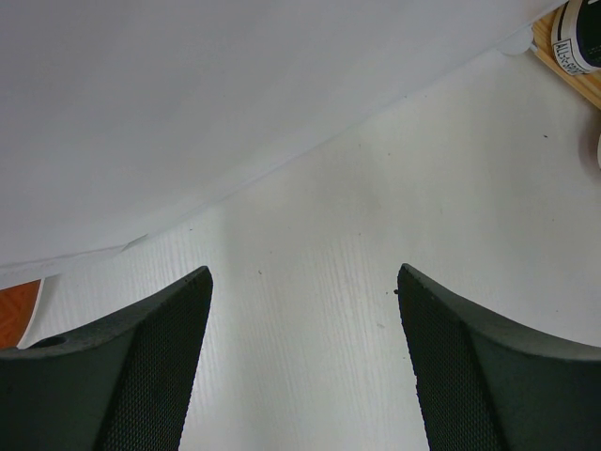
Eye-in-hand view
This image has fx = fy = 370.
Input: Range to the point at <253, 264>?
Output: 31.6 centimetres
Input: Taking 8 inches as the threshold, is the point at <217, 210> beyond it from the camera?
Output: yes
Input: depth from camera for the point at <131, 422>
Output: 8.2 centimetres
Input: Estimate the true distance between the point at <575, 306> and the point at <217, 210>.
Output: 37.2 centimetres
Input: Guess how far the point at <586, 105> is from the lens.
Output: 37.9 centimetres
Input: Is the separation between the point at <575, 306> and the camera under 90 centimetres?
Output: yes
